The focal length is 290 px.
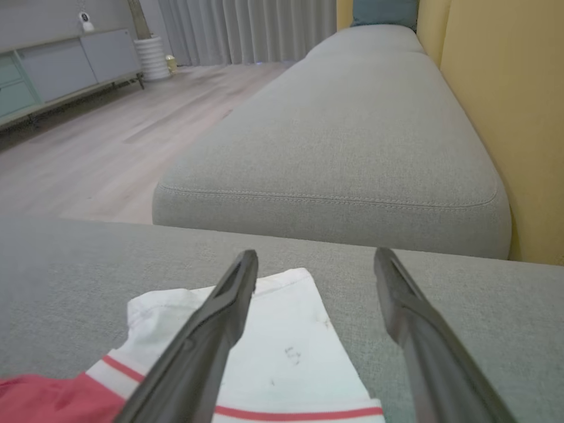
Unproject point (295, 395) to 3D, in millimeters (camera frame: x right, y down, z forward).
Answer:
(7, 96, 144)

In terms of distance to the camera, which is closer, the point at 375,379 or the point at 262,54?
the point at 375,379

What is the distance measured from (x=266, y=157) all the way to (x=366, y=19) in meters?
2.118

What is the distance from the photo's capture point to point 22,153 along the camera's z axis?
1768mm

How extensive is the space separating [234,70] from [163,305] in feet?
11.059

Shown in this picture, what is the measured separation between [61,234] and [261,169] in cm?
25.3

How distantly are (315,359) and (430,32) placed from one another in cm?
164.2

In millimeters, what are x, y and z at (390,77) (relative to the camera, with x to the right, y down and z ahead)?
(283, -347, 753)

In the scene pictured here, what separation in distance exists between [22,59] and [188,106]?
0.977 m

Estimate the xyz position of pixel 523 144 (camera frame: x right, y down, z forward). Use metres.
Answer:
(0.342, -0.096, 0.382)

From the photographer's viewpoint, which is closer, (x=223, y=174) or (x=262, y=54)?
(x=223, y=174)

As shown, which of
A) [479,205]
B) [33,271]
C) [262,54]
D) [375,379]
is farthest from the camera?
[262,54]

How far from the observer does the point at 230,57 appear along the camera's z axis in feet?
11.450

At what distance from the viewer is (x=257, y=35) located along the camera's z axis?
3269mm

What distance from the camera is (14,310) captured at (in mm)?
233

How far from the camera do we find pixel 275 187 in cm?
42.1

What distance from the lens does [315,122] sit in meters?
0.529

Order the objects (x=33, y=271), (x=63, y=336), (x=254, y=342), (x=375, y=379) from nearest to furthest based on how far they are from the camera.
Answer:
(x=375, y=379) → (x=254, y=342) → (x=63, y=336) → (x=33, y=271)

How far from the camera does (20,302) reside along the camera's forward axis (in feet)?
0.784

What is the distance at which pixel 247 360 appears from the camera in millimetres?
166

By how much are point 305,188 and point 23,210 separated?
51.60 inches

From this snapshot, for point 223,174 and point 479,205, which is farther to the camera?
point 223,174

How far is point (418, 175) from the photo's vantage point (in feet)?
1.248
